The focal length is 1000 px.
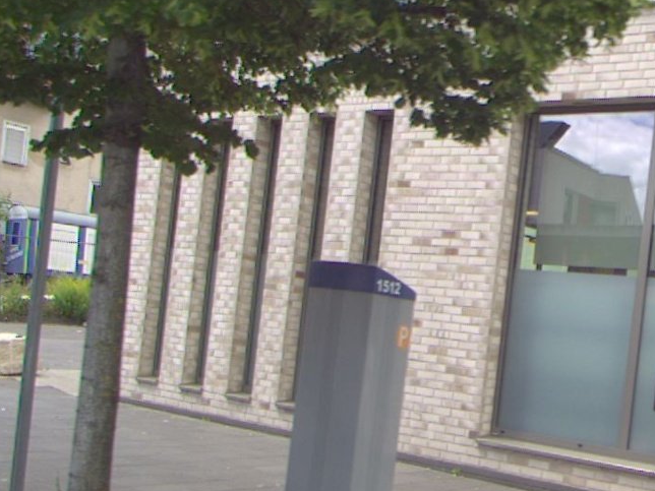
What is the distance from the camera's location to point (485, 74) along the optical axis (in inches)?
135

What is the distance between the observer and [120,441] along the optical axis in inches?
147

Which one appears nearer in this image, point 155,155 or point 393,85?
point 155,155

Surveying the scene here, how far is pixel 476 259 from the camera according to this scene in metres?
10.1

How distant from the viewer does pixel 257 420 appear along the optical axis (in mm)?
12029

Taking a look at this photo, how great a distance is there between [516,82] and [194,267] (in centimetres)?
994

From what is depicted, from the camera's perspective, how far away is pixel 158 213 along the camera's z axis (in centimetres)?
1379

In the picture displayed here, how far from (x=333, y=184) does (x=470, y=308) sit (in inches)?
94.5

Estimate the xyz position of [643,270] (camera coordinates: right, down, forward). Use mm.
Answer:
(2877, 194, 8914)

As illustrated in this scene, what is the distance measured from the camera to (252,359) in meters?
12.5

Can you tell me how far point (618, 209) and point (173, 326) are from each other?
6.20 metres

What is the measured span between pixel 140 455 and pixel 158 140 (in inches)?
240

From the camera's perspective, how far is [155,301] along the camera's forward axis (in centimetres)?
1385

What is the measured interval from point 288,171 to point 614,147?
407 cm

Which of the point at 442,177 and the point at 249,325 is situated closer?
the point at 442,177

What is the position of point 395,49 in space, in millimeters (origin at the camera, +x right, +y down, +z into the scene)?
(203, -536, 2968)

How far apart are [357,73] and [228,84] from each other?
85.4 inches

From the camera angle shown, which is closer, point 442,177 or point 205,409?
point 442,177

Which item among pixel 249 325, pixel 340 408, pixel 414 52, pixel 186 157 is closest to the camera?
pixel 414 52

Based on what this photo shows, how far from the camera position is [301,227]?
1199 centimetres

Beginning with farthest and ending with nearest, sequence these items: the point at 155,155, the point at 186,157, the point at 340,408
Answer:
the point at 340,408 > the point at 186,157 > the point at 155,155

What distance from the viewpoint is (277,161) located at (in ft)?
42.1

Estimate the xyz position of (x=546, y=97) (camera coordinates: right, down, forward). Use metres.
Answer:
(0.77, -0.51, 3.53)
